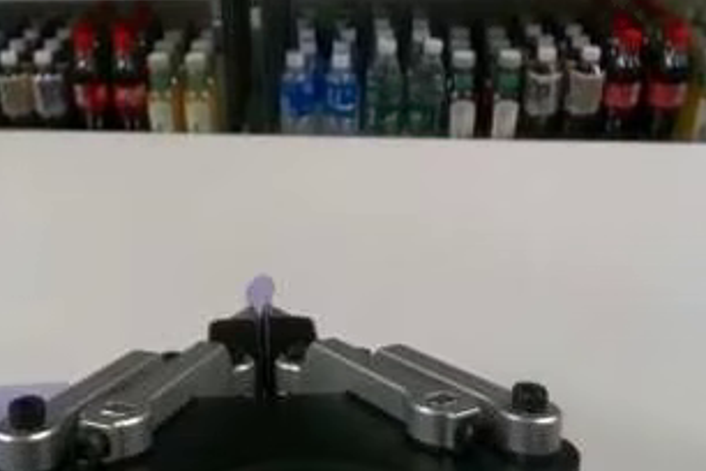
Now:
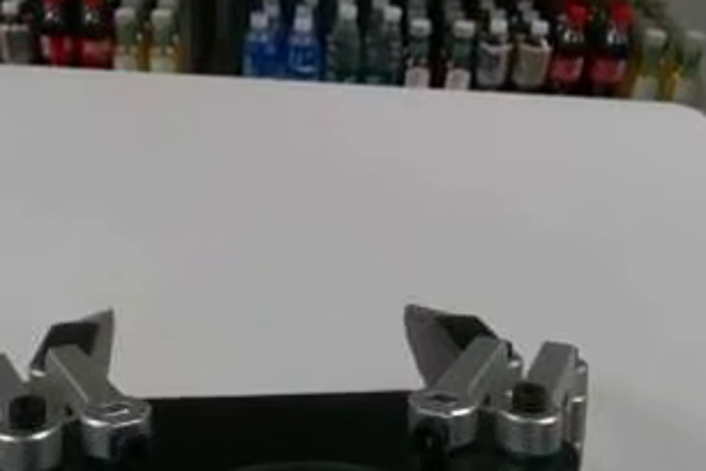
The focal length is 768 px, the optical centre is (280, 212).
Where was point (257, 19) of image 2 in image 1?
[293, 58]
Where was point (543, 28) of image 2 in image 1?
[594, 54]
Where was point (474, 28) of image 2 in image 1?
[520, 57]
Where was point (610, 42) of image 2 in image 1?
[668, 65]
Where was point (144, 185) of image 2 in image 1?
[156, 267]
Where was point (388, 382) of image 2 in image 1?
out of view
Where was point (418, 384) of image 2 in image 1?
out of view
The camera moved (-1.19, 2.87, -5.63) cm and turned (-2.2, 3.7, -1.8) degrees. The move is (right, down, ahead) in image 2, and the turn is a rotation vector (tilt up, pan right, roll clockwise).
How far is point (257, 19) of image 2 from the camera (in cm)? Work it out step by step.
Match in image 1: (293, 58)
Lens distortion: small
Corrected for the turn = (293, 58) rotated by (2.2, -3.7, 1.8) degrees = (249, 27)
Parallax in x = 249 - 257 = -8 px, too small to triangulate
Depth: about 142.9 cm
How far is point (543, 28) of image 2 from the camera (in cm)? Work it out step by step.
Match in image 1: (594, 54)
Lens distortion: small
Corrected for the turn = (594, 54) rotated by (2.2, -3.7, 1.8) degrees = (545, 36)
Parallax in y = 36 - 28 = 8 px, too small to triangulate
Depth: about 140.1 cm
